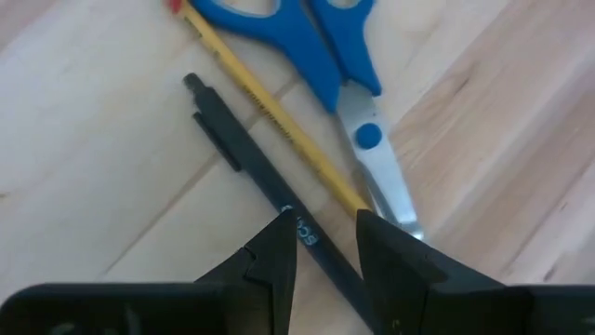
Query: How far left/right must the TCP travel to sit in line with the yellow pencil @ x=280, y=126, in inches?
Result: left: 0.7 in
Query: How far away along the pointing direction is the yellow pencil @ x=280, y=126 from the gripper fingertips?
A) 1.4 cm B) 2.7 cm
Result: B)
